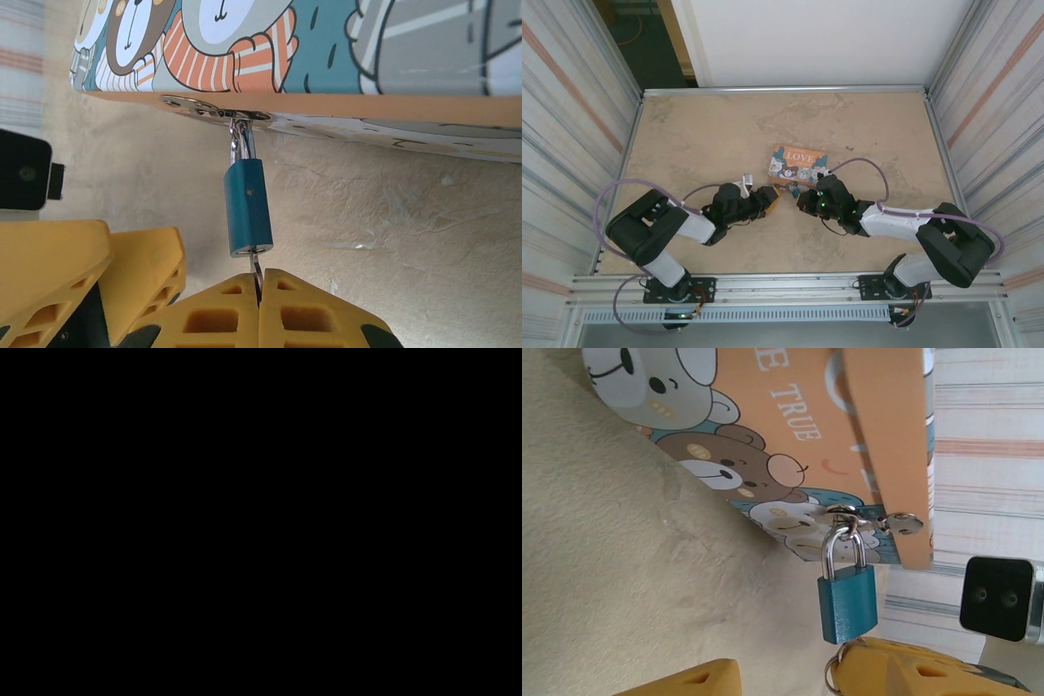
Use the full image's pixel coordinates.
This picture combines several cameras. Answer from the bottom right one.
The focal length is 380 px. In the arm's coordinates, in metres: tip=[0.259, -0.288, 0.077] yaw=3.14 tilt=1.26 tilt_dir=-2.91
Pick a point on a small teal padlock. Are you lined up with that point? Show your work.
Small teal padlock: at (847, 605)
Going straight down, the gripper lands at: (611, 636)
Offset right in the picture ≈ 0.049 m
Offset up in the picture ≈ -0.002 m
Picture right, in the arm's axes = (cos(yaw), sin(yaw)) = (cos(3.14), sin(3.14)) = (-1.000, 0.002)
Picture up, in the arm's axes = (-sin(yaw), cos(yaw)) = (-0.002, -1.000)
Move = offset right × picture right + offset up × picture up = 0.049 × (-1.000, 0.002) + (-0.002) × (-0.002, -1.000) = (-0.049, 0.002) m
Target = tip + move = (0.259, -0.288) + (-0.049, 0.002) = (0.210, -0.286) m
Distance to move = √((-0.049)² + 0.002²) = 0.049 m
Lined up (within 0.02 m)? 0.049 ≥ 0.02, so no
